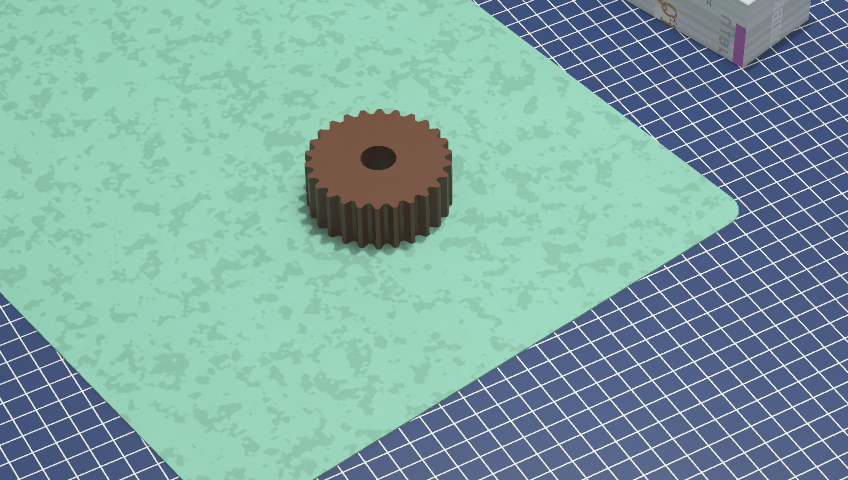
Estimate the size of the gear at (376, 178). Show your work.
Physical size ≈ 5.9 cm
Edges: (306, 180), (451, 177)
Size in pixels = √((451 − 306)² + (180 − 177)²) = 145 px
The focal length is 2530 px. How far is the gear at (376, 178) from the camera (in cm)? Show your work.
Distance = focal length × physical size / size in pixels = 2530 × 5.9 / 145 = 102.9 cm
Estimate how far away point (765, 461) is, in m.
0.956
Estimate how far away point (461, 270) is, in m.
1.030
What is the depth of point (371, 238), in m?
1.040
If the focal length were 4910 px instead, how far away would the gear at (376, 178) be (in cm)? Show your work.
Distance = focal length × physical size / size in pixels = 4910 × 5.9 / 145 = 199.8 cm
